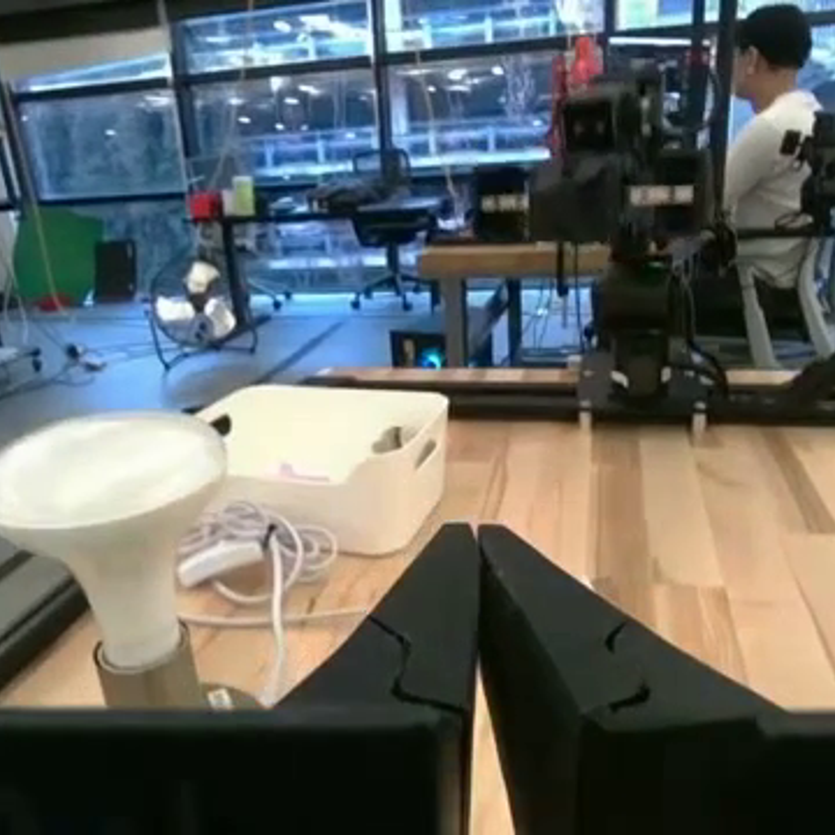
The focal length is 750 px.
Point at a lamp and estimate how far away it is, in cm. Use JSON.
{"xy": [96, 488], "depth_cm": 26.6}
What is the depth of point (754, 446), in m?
0.675
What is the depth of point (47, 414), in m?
3.431
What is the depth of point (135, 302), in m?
5.128
